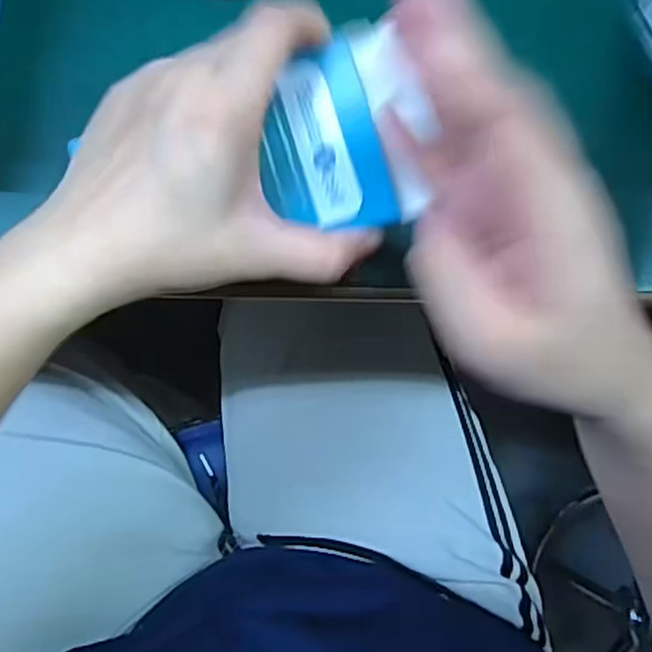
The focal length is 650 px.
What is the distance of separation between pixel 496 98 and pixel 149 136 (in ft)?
0.403

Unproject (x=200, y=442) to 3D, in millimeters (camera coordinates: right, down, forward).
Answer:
(-118, 101, 611)

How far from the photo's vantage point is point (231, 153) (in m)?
0.226

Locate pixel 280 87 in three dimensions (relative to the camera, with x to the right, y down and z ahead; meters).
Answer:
(-0.019, -0.099, 0.253)

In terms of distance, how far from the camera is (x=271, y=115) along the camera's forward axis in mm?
256

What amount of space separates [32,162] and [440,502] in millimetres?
363

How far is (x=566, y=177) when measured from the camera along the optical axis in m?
0.208

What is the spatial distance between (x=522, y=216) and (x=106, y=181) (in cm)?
14.6

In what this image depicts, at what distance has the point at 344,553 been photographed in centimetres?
47.0

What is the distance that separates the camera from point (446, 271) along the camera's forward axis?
0.744ft

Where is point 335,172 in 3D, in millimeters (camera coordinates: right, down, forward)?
(3, -64, 258)

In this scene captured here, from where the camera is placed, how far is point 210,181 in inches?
8.89

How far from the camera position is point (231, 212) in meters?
0.234

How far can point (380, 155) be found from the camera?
25.4 cm

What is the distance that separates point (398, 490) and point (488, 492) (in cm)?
7.7

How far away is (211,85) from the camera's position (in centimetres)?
22.3
